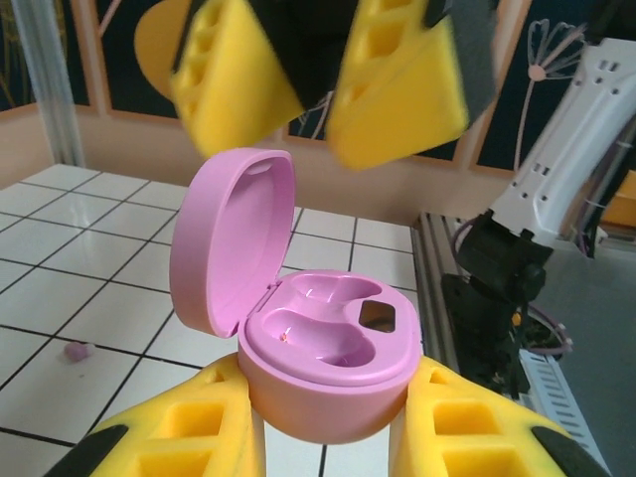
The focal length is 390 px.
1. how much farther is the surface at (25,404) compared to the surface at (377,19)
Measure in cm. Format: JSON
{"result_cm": 24.5}
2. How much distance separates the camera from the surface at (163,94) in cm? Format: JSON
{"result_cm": 72.9}
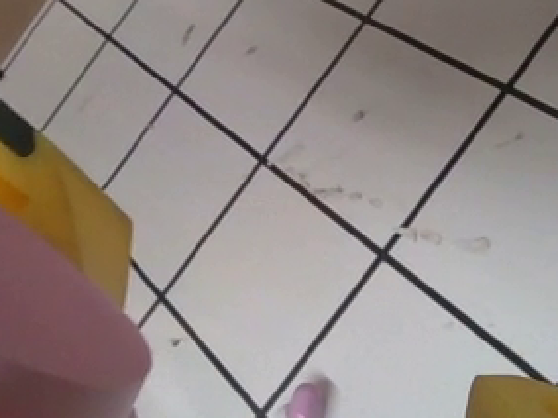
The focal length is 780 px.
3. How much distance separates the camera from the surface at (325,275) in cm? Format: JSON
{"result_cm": 40.2}
